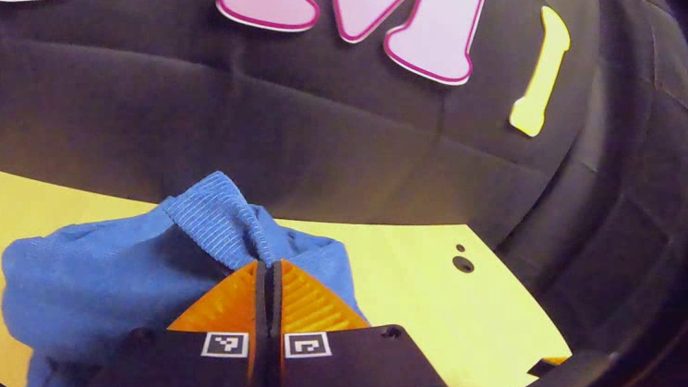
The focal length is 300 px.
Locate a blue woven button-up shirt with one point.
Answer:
[91, 297]

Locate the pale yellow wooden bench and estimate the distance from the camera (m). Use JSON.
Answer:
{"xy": [415, 279], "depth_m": 0.431}

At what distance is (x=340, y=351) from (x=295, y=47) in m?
0.299

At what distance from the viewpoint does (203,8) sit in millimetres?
206

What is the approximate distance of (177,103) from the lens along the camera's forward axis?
0.877 feet

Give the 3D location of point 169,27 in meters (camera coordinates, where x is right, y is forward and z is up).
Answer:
(-0.161, 0.205, 0.184)

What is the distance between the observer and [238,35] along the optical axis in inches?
9.41

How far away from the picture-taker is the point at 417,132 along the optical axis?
1.288 ft

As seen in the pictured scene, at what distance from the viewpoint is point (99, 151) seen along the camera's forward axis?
0.268m

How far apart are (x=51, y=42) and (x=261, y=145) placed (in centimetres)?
29.7

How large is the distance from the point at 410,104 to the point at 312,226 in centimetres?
25.0

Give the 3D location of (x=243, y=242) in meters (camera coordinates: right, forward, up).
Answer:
(-0.052, 0.149, -0.031)

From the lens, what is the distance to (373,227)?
0.505 m

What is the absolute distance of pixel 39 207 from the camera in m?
0.238

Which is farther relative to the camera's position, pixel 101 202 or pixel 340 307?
pixel 101 202

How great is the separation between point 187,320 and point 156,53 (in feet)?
0.929

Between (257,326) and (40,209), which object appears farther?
(40,209)

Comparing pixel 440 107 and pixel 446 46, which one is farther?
pixel 440 107

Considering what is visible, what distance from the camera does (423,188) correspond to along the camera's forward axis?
47.8 centimetres
